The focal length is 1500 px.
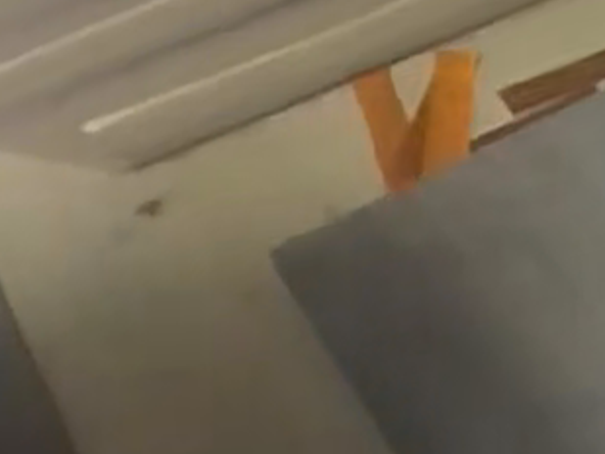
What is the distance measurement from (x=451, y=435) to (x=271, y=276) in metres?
0.087

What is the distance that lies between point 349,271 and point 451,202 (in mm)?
39

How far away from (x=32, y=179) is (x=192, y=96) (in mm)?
63

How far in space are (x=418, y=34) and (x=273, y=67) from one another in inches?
2.13

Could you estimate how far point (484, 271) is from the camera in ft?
1.522

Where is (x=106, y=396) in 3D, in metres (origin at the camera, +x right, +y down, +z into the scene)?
(-0.061, 0.053, 0.486)

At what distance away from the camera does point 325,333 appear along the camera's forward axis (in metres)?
0.473

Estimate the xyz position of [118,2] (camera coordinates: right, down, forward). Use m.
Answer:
(-0.070, -0.086, 0.584)

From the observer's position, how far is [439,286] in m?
0.466

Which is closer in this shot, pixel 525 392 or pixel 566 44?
pixel 525 392

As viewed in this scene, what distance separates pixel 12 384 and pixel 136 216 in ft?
0.234

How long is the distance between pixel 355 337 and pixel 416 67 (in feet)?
0.393

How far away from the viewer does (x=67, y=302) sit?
0.511 m

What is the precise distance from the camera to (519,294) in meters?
0.454

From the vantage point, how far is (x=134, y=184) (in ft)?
1.732

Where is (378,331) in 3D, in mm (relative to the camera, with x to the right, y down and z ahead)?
(24, 32, 466)

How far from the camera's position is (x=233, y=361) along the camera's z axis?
481 millimetres

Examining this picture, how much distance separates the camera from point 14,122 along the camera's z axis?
0.550 metres

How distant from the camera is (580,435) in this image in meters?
0.421

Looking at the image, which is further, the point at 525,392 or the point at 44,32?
the point at 44,32
